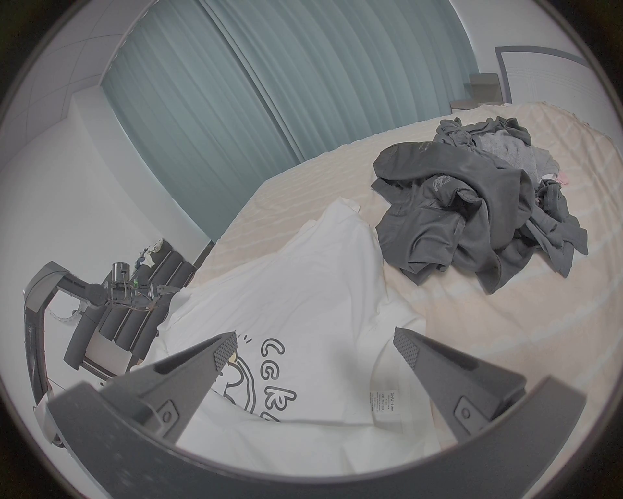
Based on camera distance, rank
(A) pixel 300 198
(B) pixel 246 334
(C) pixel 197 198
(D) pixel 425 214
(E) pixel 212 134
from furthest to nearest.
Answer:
(C) pixel 197 198 → (E) pixel 212 134 → (A) pixel 300 198 → (B) pixel 246 334 → (D) pixel 425 214

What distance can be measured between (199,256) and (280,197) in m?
1.810

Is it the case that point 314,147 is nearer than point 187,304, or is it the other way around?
point 187,304

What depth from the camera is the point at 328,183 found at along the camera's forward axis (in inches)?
22.86

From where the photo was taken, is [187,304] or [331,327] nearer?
[331,327]

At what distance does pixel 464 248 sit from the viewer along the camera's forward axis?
150 millimetres

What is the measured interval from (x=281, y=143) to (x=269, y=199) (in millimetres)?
782

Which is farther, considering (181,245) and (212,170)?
(181,245)

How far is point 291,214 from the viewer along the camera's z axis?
529 mm

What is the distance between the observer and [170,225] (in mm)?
1611

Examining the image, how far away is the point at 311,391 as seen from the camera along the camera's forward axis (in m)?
0.158

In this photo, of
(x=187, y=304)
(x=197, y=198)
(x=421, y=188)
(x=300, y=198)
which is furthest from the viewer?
(x=197, y=198)

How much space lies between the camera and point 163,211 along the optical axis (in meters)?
1.551

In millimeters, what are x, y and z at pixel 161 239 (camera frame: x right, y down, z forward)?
(-1675, -112, 1481)

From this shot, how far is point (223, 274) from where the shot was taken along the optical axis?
0.453 meters

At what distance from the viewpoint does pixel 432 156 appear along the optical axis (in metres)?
0.210

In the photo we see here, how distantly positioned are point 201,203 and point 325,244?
199.3cm

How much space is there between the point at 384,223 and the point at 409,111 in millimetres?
1322

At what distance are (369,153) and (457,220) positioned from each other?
61.4 cm

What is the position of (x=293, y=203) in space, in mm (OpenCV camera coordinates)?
(-64, -164, 586)

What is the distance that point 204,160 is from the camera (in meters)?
1.370

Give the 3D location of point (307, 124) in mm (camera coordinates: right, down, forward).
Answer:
(-32, -945, 1090)

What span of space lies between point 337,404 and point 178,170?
2194mm
